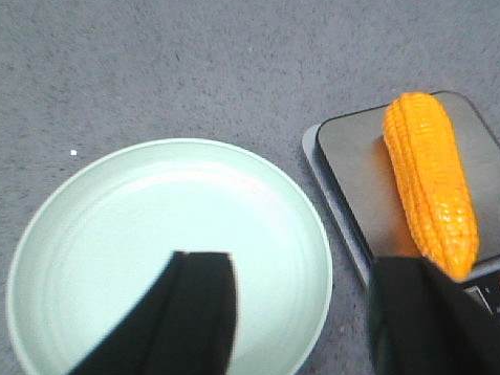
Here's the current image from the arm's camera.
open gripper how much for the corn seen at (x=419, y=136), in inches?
approximately 1.7 in
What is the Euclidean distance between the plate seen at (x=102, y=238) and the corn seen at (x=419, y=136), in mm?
approximately 225 mm
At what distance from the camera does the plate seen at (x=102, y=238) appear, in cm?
approximately 35.2 cm
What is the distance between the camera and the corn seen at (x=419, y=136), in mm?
approximately 340 mm
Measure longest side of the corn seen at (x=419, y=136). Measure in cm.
approximately 12.9 cm
